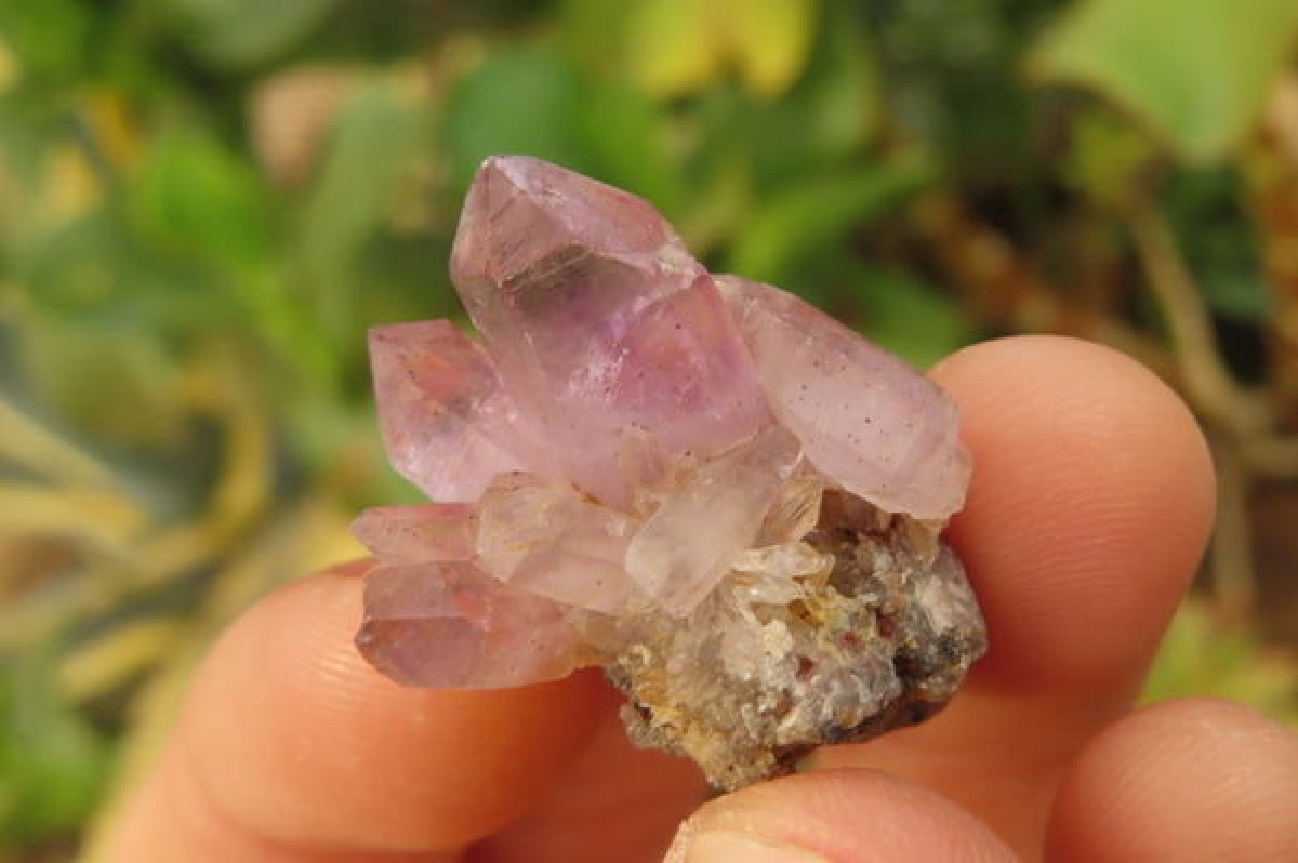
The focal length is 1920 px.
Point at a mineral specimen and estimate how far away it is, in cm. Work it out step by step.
Pixel: (660, 489)
Edge pixels: (396, 325), (955, 688)
Apparent size = √((955 − 396)² + (688 − 325)²) = 667 px
Actual size ≈ 3.7 cm
Depth = focal length × actual size / apparent size = 1920 × 3.7 / 667 = 10.7 cm
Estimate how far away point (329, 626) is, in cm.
11.9
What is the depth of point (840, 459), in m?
0.106
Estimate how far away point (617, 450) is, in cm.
10.7
